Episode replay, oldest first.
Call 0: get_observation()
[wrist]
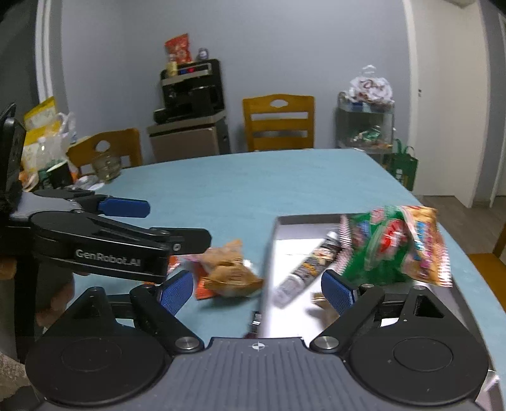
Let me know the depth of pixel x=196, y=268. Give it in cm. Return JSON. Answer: {"result_cm": 29.3}
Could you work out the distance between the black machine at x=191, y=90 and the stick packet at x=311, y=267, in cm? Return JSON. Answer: {"result_cm": 134.1}
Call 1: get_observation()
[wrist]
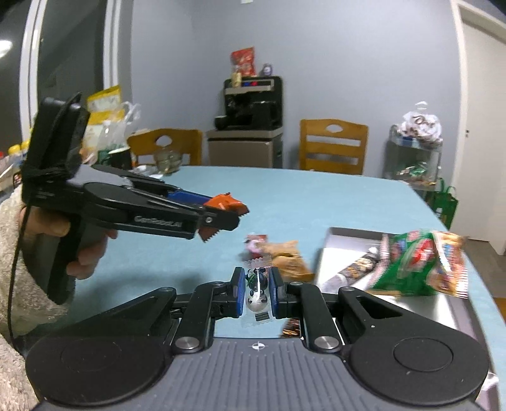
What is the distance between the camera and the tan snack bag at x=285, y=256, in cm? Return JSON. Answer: {"result_cm": 27.7}
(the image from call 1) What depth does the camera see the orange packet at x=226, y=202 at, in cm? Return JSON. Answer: {"result_cm": 23.9}
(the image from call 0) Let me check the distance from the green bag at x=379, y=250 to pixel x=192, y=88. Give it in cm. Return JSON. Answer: {"result_cm": 144.1}
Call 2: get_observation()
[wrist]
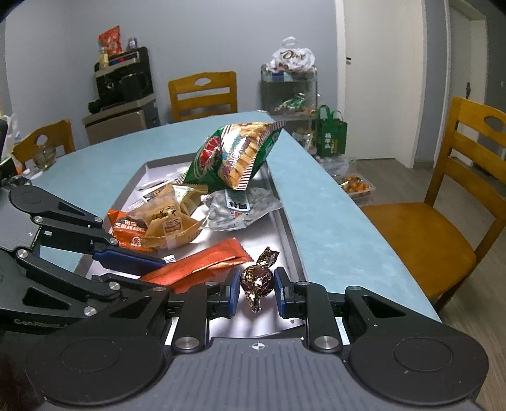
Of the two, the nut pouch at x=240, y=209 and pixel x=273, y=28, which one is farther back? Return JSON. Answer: {"result": "pixel x=273, y=28"}
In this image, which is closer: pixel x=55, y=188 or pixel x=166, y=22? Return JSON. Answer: {"result": "pixel x=55, y=188"}
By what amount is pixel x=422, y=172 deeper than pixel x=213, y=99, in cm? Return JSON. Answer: {"result_cm": 62.3}
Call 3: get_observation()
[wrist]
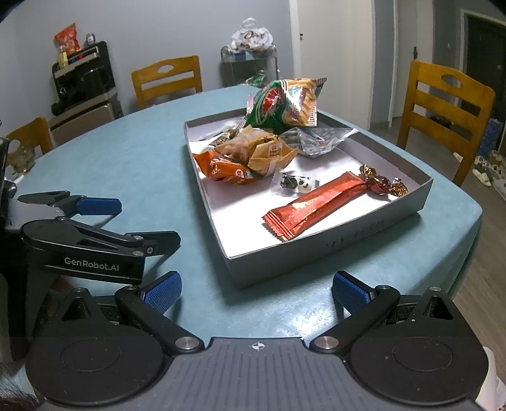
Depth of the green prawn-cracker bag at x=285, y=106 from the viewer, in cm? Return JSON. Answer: {"result_cm": 28.5}
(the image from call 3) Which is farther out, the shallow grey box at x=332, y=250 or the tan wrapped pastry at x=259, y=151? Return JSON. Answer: {"result": "tan wrapped pastry"}
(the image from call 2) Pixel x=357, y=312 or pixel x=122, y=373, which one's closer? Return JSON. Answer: {"result": "pixel x=122, y=373"}
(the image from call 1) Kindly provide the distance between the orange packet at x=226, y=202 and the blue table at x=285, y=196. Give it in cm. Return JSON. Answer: {"result_cm": 35.3}
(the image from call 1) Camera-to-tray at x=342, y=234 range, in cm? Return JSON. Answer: {"result_cm": 34.9}
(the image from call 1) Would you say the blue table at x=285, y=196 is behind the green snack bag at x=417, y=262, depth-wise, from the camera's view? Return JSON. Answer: {"result": true}
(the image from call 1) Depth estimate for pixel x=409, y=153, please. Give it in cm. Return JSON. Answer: {"result_cm": 125.0}
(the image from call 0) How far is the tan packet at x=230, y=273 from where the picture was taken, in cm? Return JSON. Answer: {"result_cm": 22.8}
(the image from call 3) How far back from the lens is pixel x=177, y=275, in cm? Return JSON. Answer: {"result_cm": 12.4}
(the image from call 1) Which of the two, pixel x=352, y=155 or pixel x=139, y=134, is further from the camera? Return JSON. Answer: {"result": "pixel x=352, y=155"}
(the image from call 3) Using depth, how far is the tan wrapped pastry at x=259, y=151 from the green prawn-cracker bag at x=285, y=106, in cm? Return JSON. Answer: {"result_cm": 10.8}
